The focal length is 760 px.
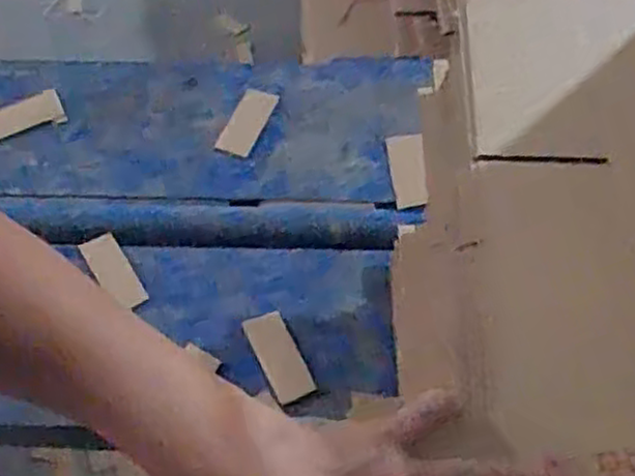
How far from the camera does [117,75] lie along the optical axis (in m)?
0.793

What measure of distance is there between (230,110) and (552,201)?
0.406 metres

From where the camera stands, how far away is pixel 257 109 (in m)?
0.784

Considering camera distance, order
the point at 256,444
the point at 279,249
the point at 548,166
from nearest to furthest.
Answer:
1. the point at 256,444
2. the point at 548,166
3. the point at 279,249

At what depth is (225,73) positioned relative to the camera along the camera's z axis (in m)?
0.806

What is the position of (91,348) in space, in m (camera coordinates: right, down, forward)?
(-0.096, 0.047, 0.318)

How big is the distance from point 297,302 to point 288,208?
102 mm

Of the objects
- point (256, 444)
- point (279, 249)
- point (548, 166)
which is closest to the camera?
point (256, 444)

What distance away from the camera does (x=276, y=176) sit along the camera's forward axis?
75.7cm

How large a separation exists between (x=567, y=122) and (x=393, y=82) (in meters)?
0.336

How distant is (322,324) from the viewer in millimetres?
694

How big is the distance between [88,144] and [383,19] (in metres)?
1.064

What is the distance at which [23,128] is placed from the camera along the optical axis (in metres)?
0.768

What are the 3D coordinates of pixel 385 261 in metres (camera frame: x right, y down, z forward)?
(0.063, 0.021, 0.699)

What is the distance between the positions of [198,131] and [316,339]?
251 mm

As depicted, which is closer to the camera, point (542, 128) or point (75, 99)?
point (542, 128)

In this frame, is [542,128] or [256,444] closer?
[256,444]

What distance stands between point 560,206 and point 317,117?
357 mm

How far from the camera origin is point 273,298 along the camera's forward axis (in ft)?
2.282

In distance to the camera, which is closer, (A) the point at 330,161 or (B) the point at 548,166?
(B) the point at 548,166

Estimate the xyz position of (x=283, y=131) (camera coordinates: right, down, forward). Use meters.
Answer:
(-0.035, -0.109, 0.776)

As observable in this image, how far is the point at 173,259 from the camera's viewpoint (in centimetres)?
71.2

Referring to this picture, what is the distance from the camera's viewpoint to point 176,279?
27.70 inches
